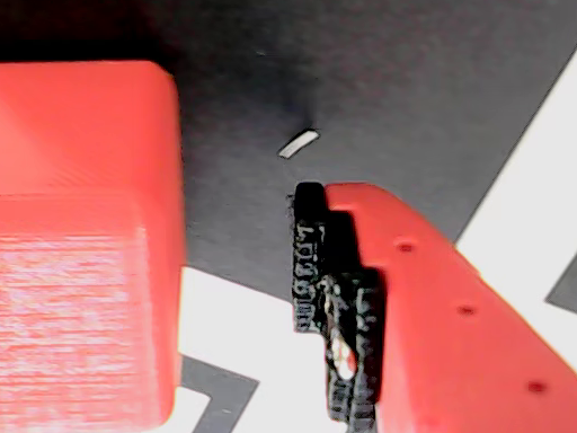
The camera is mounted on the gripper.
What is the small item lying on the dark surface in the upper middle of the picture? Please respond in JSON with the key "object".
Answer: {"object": "a small, thin, pale strip of unidentified material"}
Please report the distance between the lens and the spot near column 40, row 253. Use m. Digits only.
Answer: 0.046
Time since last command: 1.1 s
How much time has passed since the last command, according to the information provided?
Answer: The time since the last command is 1.1 s.
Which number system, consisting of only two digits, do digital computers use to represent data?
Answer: The binary system
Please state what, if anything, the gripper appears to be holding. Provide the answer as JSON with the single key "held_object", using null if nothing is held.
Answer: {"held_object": null}
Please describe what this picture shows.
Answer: The picture shows a close view of red parts, one of them fitted with black textured pads, above a black and white surface on which a small pale sliver lies.
